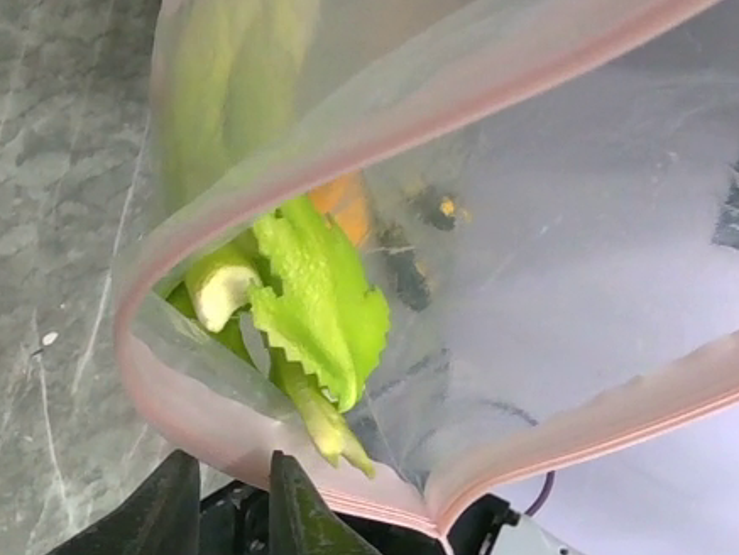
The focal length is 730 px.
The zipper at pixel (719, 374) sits 160 mm from the camera.
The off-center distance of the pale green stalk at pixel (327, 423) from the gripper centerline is 19 mm to the right.
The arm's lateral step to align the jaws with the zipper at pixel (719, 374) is 106 mm to the right.
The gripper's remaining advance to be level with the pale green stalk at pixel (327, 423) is 13 mm.
